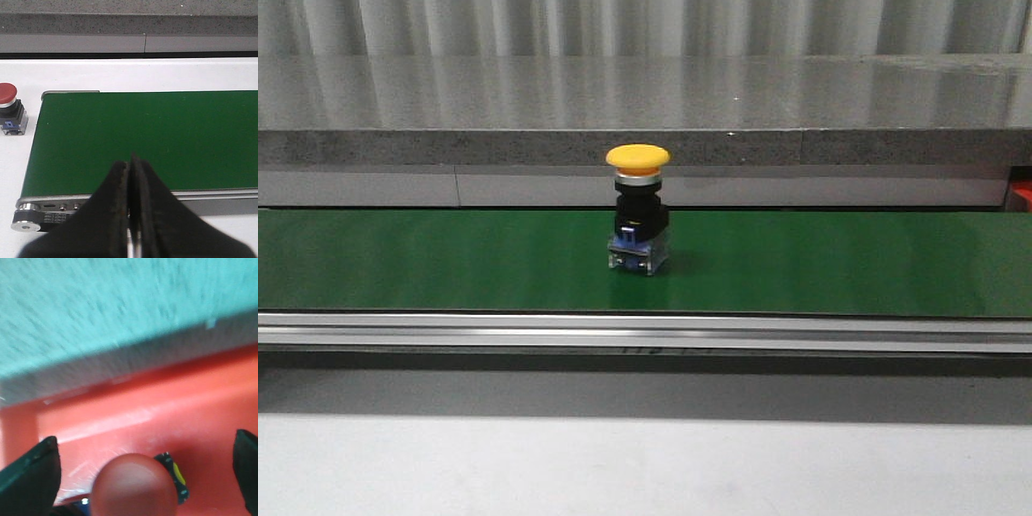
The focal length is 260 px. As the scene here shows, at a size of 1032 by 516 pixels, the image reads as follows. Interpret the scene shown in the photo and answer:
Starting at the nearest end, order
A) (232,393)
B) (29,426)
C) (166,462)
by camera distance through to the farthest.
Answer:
(166,462)
(232,393)
(29,426)

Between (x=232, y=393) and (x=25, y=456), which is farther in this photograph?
(x=232, y=393)

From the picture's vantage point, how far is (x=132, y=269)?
0.102 meters

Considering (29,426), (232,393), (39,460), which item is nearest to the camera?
(39,460)

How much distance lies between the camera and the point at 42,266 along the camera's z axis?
0.369 ft

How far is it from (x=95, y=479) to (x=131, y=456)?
0.058ft

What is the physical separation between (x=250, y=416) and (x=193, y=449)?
0.043 meters

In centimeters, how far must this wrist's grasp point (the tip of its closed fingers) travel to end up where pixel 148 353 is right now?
5.8

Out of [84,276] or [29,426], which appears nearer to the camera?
[84,276]

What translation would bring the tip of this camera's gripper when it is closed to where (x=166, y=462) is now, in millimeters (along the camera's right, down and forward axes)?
(11, 11, 24)

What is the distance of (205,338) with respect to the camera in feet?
0.466

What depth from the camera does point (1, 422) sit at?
191 millimetres

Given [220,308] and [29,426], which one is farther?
[29,426]

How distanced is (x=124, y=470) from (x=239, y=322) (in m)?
0.090

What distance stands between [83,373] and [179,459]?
8.3cm

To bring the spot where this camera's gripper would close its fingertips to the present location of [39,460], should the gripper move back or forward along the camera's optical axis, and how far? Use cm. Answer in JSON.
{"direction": "back", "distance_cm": 2.1}

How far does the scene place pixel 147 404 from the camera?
7.28 inches

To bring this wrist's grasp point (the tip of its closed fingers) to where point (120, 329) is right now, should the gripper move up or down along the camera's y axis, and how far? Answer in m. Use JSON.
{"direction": "up", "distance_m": 0.055}

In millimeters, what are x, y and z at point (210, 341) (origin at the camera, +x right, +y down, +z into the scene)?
(46, -26, 147)

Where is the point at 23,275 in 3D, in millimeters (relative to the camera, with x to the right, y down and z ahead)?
(-44, -47, 114)

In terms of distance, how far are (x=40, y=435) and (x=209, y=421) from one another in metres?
0.121

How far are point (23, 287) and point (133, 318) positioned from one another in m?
0.047

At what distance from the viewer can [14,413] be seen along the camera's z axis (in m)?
0.201

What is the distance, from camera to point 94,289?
0.104m

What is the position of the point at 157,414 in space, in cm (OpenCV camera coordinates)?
(2.0, 1.9, 18.2)

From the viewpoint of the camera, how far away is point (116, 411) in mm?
189

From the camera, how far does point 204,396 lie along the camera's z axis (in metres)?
0.177
